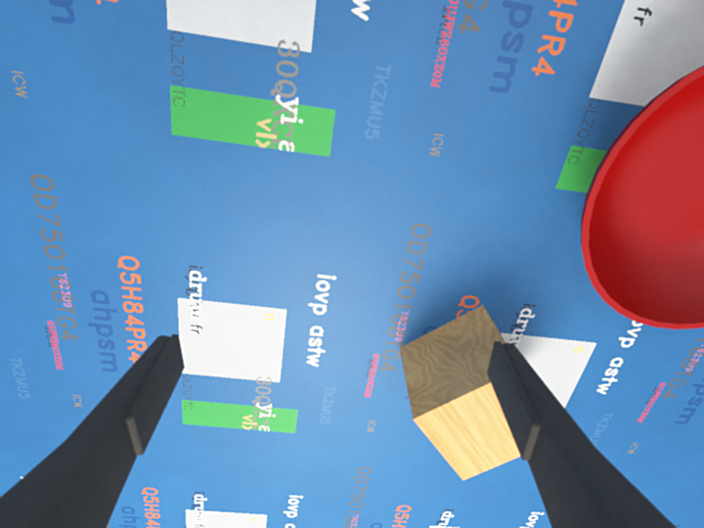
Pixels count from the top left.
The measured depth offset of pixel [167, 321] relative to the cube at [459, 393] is 3.7cm.
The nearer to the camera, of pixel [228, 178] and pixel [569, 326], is pixel [228, 178].
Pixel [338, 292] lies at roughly 23.3cm from the camera.
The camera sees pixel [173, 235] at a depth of 21.6cm.
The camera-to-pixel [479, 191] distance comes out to 21.0cm.
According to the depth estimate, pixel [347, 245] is 22.1cm from the camera.
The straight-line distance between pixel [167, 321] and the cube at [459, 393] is 15.5cm.
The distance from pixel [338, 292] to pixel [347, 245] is 2.8cm.
